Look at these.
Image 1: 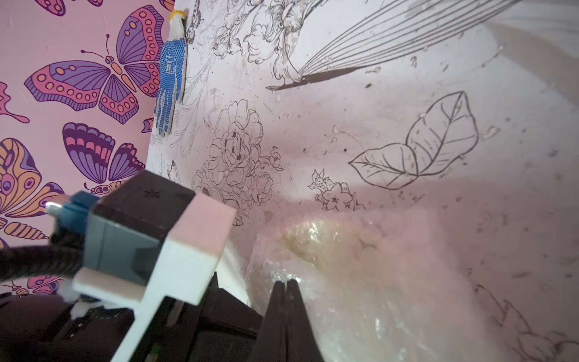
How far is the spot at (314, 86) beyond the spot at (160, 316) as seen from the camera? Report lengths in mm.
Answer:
49mm
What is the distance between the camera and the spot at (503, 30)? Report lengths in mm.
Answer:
93mm
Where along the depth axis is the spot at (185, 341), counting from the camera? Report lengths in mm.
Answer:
106mm
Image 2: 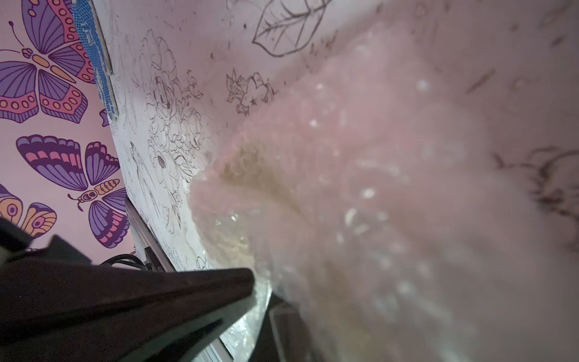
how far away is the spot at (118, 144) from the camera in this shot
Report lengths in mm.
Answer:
435mm
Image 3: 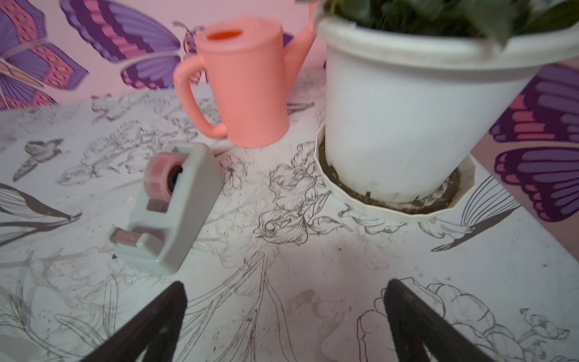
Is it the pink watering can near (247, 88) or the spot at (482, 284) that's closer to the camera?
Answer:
the spot at (482, 284)
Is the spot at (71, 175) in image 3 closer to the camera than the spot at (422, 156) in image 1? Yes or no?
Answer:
no
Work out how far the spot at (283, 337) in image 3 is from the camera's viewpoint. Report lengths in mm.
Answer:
148mm
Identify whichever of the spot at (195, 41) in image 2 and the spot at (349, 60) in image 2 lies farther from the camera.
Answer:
the spot at (195, 41) in image 2
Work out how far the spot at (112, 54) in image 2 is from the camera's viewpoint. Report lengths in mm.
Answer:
293mm
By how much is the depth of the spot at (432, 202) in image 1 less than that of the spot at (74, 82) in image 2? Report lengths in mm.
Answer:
343mm
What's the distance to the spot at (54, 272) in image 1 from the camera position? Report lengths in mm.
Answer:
78mm
